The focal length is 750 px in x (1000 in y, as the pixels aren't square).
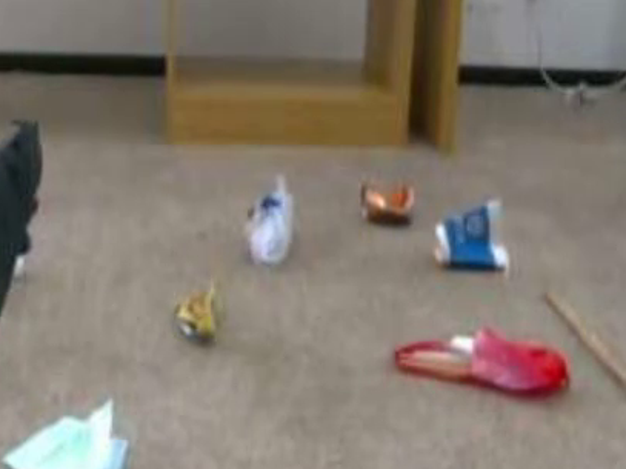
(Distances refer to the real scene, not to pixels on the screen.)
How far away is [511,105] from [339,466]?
157.8 centimetres

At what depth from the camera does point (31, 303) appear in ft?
3.420

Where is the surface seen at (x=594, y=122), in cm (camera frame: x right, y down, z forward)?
(80.2, -24.3, 210.5)

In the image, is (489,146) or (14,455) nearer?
(14,455)

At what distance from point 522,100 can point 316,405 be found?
156.7 cm

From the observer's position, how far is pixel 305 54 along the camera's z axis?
7.435 ft

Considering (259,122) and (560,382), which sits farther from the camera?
(259,122)

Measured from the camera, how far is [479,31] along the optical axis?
236.2cm

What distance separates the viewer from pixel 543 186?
5.332 feet

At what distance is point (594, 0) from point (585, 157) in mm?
771

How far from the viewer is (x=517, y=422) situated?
904 mm

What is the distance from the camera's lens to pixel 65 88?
2.019 meters

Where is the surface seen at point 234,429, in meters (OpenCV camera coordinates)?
(-0.090, 0.165, 0.849)

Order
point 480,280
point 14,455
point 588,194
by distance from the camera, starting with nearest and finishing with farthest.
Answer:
point 14,455
point 480,280
point 588,194

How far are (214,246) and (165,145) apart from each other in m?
0.491

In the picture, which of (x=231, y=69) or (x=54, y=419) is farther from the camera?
(x=231, y=69)

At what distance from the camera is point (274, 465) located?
2.646 ft

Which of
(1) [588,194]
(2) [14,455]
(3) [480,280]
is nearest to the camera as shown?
(2) [14,455]

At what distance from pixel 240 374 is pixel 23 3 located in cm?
152.5

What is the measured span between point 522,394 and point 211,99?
95.3 cm

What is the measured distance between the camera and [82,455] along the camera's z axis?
76.3 cm

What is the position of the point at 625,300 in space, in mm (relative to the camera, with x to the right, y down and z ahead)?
(497, 77, 1194)

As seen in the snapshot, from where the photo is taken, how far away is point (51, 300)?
105.6 centimetres
